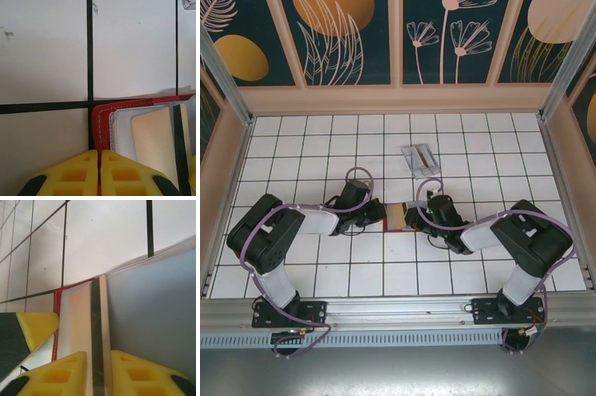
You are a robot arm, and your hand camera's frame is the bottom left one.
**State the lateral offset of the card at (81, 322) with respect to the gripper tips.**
1.3 centimeters to the left or so.

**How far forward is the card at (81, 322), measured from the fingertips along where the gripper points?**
3.7 centimeters from the fingertips.

